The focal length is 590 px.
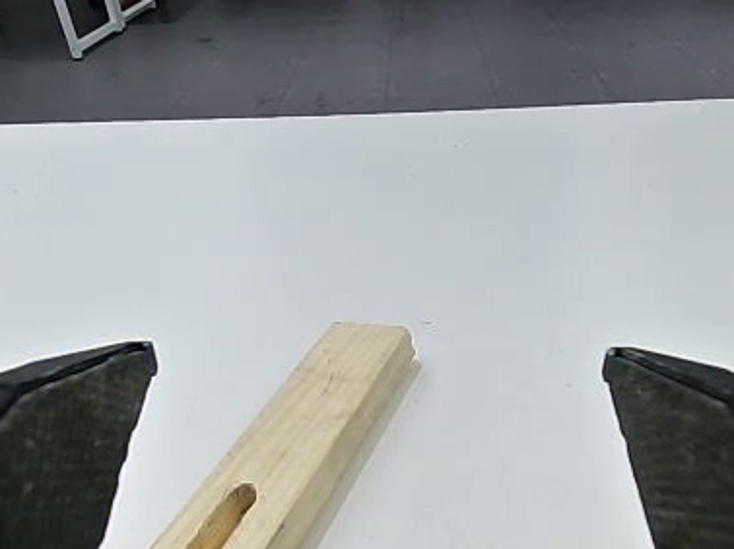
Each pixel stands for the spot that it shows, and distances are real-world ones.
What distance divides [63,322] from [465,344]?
0.22 metres

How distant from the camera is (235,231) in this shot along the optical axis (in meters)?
0.39

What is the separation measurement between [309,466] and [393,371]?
0.06 metres

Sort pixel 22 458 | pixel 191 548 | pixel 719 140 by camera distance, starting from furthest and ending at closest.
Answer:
pixel 719 140
pixel 191 548
pixel 22 458

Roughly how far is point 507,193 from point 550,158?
2.36 inches

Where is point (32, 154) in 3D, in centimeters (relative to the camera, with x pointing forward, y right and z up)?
(50.6, -27.2, 9.6)

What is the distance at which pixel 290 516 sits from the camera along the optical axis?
0.625 feet

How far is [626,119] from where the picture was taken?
47.6cm

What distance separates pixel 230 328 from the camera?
309 mm

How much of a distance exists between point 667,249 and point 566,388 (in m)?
0.14

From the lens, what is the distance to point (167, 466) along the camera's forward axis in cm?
23.6

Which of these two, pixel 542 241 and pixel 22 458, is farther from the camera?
pixel 542 241

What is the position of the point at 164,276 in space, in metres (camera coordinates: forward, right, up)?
(0.353, -0.119, -0.002)

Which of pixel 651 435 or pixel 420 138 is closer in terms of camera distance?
pixel 651 435

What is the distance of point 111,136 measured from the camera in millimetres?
524

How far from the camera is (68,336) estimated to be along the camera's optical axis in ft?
1.03

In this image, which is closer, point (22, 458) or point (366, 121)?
point (22, 458)

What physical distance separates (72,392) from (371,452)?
0.539ft

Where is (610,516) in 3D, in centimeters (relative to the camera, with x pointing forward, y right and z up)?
(19.8, 8.7, -8.6)

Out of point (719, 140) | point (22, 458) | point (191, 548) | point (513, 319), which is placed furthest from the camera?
point (719, 140)

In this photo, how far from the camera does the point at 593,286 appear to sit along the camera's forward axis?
311 millimetres

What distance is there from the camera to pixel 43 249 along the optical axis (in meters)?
0.39

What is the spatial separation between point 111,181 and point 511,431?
0.36 meters
